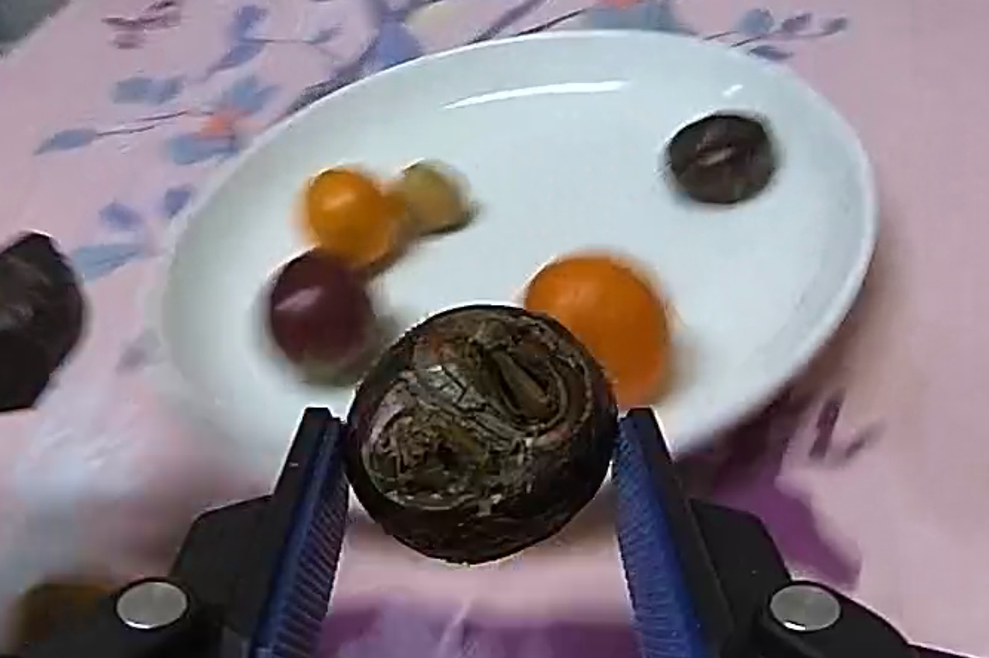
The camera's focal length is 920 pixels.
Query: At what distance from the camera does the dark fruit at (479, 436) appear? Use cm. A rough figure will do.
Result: 11
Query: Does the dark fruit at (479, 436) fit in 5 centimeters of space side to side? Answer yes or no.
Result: yes
